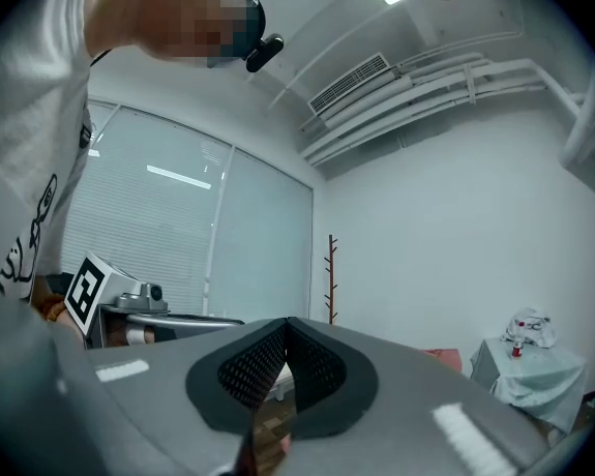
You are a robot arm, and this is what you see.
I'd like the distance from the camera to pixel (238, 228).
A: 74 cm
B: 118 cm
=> B
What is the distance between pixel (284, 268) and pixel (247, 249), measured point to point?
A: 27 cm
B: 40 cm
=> B
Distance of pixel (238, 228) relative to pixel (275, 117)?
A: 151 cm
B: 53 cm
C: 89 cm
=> A
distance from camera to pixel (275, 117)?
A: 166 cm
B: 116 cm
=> A
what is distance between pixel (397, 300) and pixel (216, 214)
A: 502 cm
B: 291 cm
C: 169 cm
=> C
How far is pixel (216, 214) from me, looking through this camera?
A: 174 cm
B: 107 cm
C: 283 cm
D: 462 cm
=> B
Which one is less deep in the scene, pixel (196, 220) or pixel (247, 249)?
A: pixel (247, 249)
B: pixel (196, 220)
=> B
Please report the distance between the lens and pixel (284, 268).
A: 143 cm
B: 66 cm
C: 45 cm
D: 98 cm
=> A
